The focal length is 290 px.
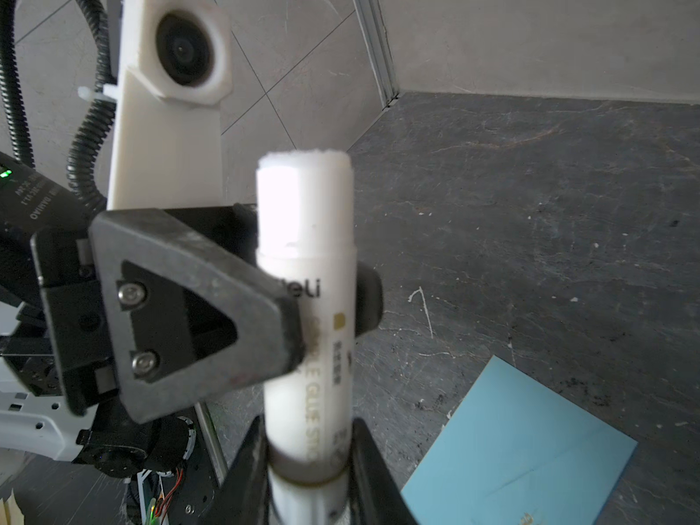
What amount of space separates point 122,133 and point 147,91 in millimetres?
17

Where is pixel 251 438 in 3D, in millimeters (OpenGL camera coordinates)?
(-28, -46, -78)

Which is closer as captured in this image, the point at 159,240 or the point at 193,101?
the point at 159,240

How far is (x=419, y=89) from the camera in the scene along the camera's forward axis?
70.2 cm

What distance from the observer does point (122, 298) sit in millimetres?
82

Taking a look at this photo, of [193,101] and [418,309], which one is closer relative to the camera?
[193,101]

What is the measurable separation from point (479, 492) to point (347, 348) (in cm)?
28.4

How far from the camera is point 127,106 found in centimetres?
9.7

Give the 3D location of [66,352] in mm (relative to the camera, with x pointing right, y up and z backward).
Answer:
(-96, -29, -87)

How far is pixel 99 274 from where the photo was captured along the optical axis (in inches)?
3.41

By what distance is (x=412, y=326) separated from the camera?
38.1cm

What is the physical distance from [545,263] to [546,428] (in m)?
0.17

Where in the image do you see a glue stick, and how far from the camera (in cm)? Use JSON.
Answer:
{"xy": [305, 204], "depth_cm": 6.2}

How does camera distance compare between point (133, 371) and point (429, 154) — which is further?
point (429, 154)

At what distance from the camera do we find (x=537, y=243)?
1.269 feet

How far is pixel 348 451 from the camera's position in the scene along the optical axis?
0.08m

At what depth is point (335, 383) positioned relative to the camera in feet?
0.23

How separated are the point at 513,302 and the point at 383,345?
0.15 meters
